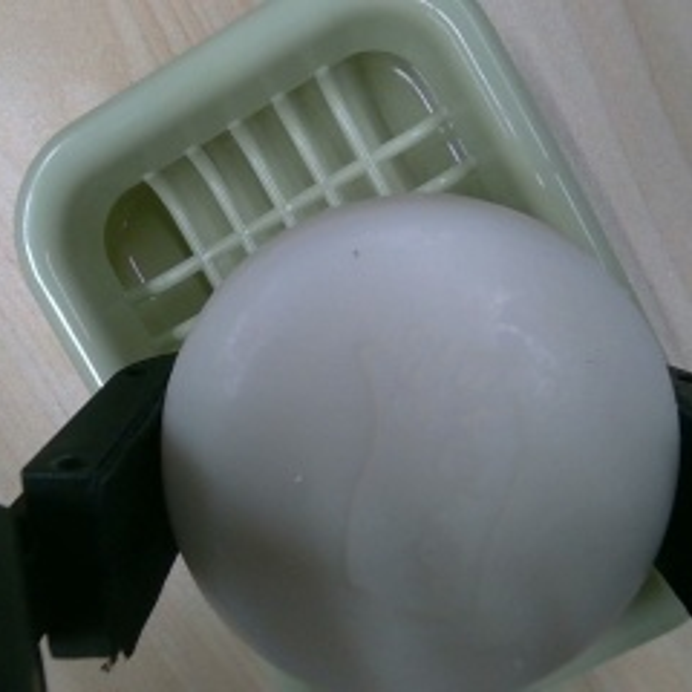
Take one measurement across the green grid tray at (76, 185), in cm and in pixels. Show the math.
True size ≈ 8.3 cm
Edge pixels: (19, 225), (540, 122)
Size in the image = √((540 - 19)² + (225 - 122)²) = 531 px
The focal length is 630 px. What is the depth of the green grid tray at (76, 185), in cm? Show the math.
Depth = focal length × true size / size in the image = 630 × 8.3 / 531 = 9.8 cm
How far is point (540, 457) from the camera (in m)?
0.07
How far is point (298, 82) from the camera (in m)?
0.10
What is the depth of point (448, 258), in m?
0.07
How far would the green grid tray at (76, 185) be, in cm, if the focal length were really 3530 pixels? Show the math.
Depth = focal length × true size / size in the image = 3530 × 8.3 / 531 = 55.2 cm
